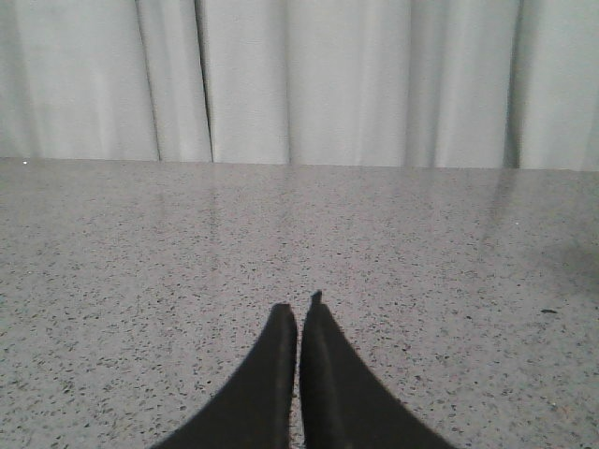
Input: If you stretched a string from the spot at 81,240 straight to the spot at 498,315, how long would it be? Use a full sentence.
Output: The actual distance between the spot at 81,240 and the spot at 498,315 is close to 33.8 centimetres.
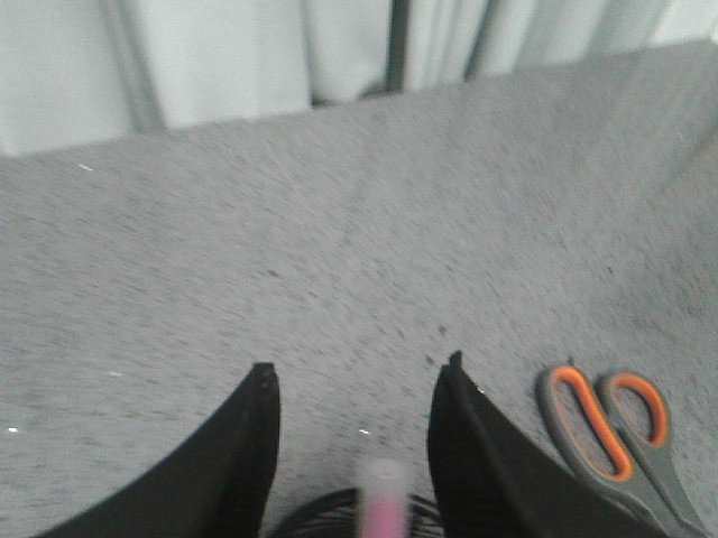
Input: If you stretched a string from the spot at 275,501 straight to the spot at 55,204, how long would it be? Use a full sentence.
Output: The actual distance between the spot at 275,501 and the spot at 55,204 is close to 23.7 centimetres.
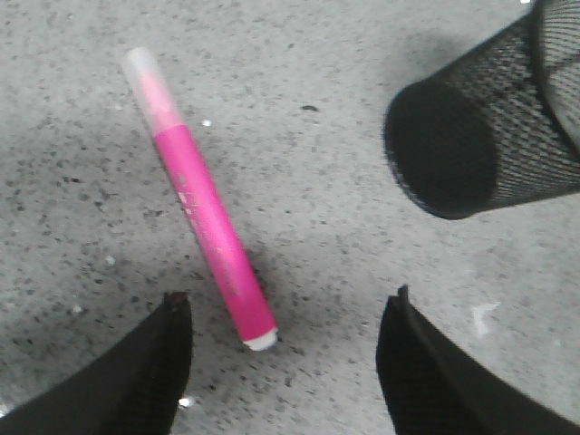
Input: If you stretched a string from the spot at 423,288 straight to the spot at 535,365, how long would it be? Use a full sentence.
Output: The actual distance between the spot at 423,288 and the spot at 535,365 is close to 8.8 centimetres.
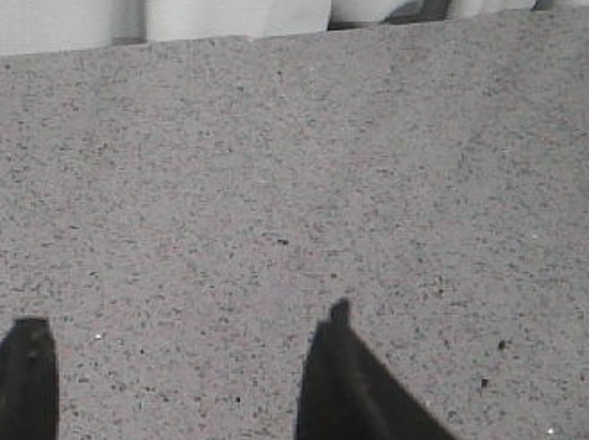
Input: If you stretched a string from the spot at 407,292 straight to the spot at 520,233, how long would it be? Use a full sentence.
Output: The actual distance between the spot at 407,292 and the spot at 520,233 is close to 8.5 centimetres.
